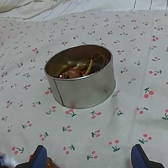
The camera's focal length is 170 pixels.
[request] Not the length, the width: how wide is the tin at column 81, row 85?
[reply] 8.7 cm.
[request] Estimate depth: the tin at column 81, row 85.
[reply] 20.0 cm.
